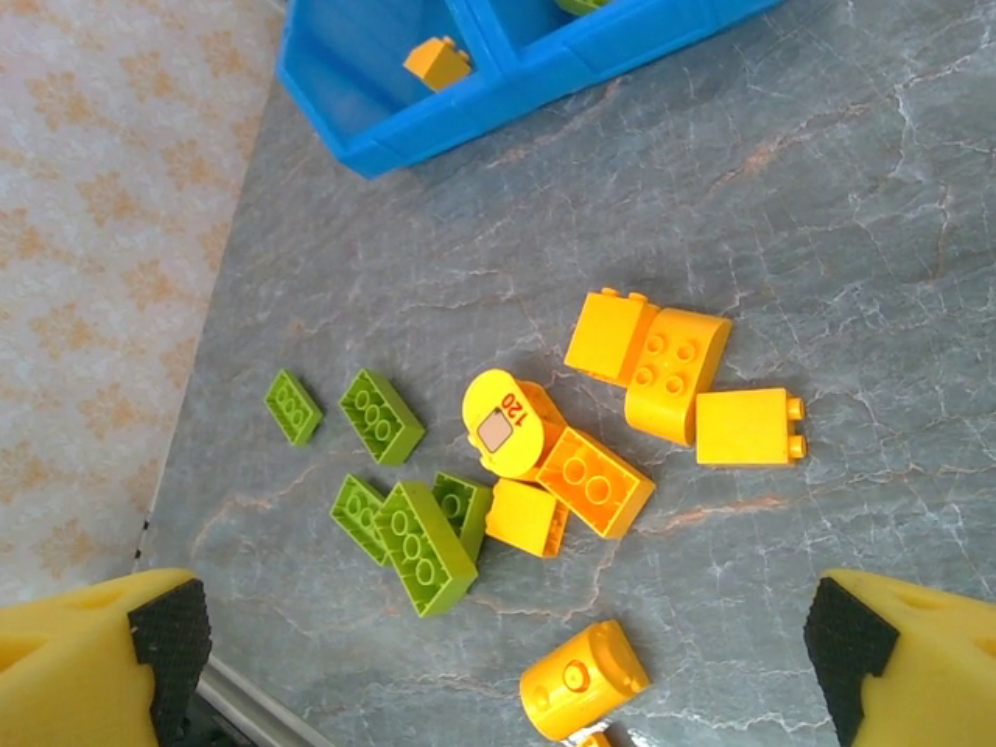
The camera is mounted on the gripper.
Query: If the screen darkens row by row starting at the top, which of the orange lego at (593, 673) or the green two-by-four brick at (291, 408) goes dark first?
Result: the green two-by-four brick
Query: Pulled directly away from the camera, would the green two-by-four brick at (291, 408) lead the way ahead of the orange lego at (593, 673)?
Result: yes
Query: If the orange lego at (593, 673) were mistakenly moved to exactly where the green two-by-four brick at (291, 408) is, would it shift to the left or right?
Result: left
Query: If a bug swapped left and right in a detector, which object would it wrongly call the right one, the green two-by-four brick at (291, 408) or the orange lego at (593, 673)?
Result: the green two-by-four brick
